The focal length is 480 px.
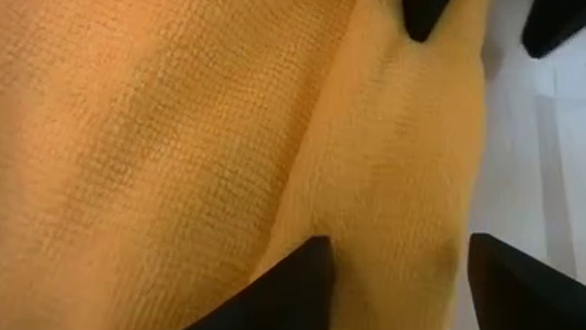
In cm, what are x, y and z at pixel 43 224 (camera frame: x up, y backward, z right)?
(-1.3, -10.8, -5.2)

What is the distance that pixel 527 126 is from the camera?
14.5 centimetres

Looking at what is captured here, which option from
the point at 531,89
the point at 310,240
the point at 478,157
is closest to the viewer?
the point at 310,240

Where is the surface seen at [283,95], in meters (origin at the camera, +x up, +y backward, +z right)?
(0.018, -0.124, -0.002)

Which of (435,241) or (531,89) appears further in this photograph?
(531,89)

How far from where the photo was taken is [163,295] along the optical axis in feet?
0.35

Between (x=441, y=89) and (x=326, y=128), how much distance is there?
0.111ft

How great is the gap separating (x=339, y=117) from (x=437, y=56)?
33 mm

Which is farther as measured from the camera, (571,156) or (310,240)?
(571,156)

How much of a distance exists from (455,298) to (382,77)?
5.9 centimetres

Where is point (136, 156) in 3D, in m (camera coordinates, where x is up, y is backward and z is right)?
(0.002, -0.113, -0.035)

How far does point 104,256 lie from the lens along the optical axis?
10.7 centimetres

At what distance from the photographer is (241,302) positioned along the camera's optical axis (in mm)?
73

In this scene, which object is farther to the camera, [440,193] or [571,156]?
[571,156]

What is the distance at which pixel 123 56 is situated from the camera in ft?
0.38

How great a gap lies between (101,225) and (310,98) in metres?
0.06

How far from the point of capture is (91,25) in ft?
0.38

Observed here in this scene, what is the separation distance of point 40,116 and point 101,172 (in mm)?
18

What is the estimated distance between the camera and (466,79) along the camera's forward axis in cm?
12.8

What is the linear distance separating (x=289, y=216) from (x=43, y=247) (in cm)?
5.2

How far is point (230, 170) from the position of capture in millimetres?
115

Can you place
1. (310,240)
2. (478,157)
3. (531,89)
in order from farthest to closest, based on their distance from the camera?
1. (531,89)
2. (478,157)
3. (310,240)

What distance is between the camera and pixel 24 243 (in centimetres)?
10.6
